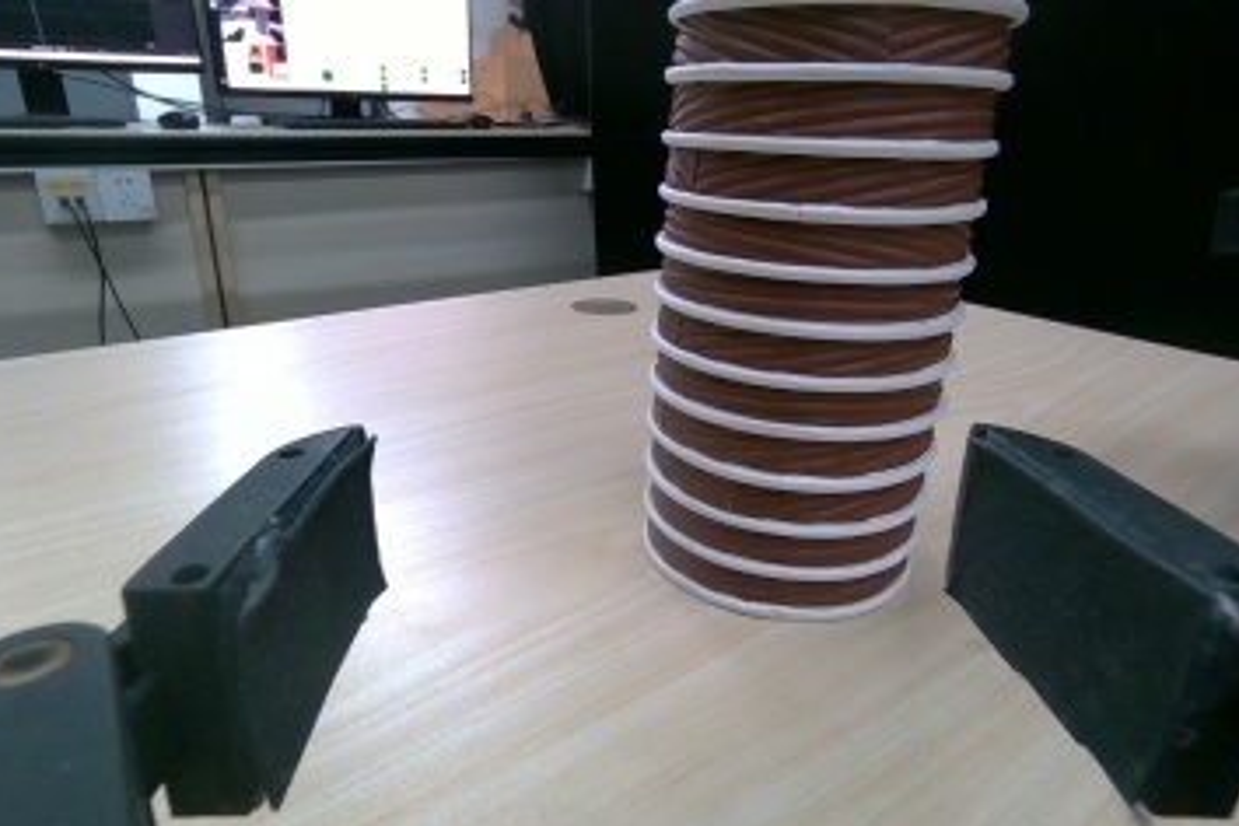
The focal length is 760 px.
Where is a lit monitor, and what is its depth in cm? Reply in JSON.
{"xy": [341, 43], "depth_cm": 169.3}
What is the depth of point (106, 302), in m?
1.352
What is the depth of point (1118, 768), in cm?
7.2
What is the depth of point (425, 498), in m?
0.282
